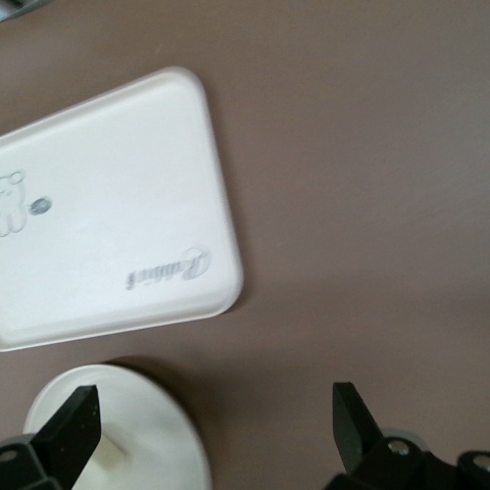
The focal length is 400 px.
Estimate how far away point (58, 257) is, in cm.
39.0
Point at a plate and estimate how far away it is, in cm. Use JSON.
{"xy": [153, 429], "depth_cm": 35.4}
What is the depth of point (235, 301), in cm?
33.8
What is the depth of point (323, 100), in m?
0.313
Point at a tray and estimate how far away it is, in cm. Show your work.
Pixel: (97, 208)
Edge pixels: (68, 109), (116, 332)
Span in pixels = √((116 − 68)² + (332 − 109)²) = 228 px
True span ≈ 22.1 cm
Depth = focal length × true span / span in pixels = 400 × 22.1 / 228 = 38.8 cm
